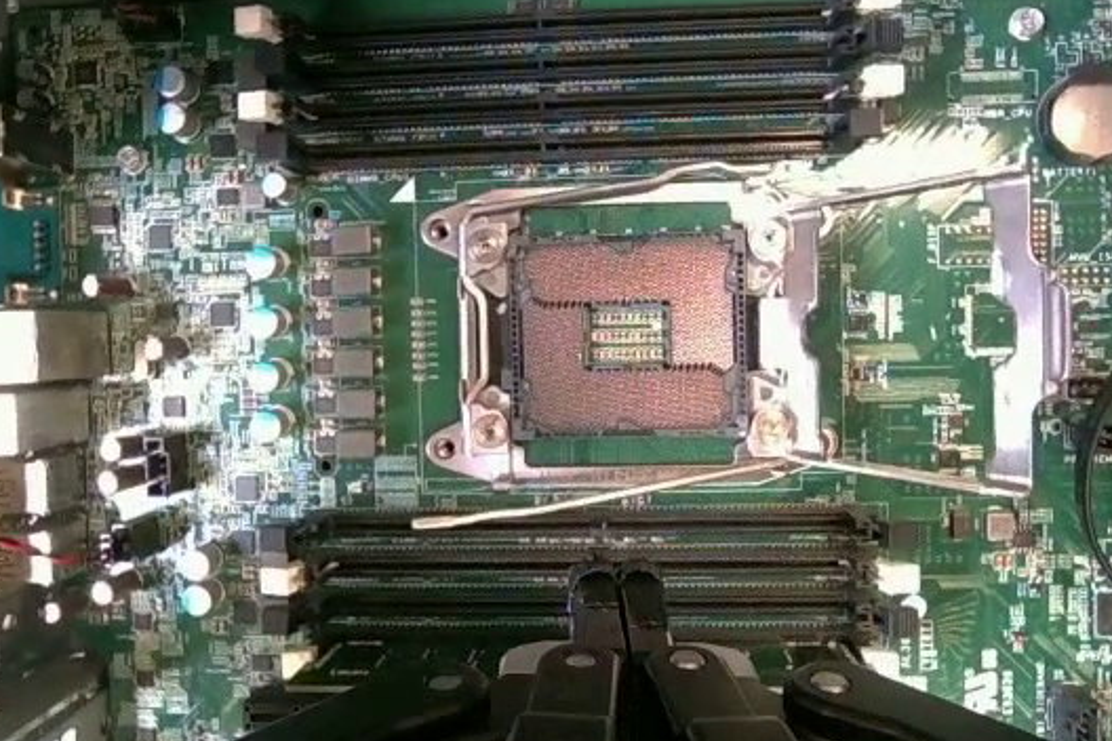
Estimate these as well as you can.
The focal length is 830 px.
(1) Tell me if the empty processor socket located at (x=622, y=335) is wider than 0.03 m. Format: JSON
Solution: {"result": true}
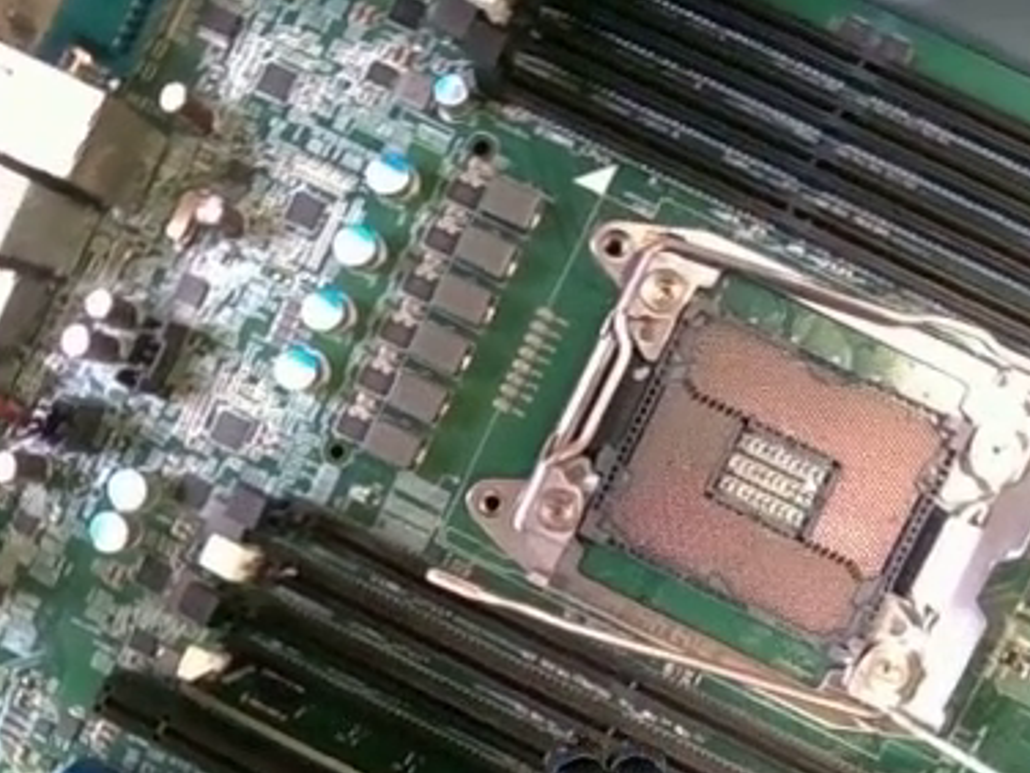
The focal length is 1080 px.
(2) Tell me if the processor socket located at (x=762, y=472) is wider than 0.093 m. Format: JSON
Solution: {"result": false}
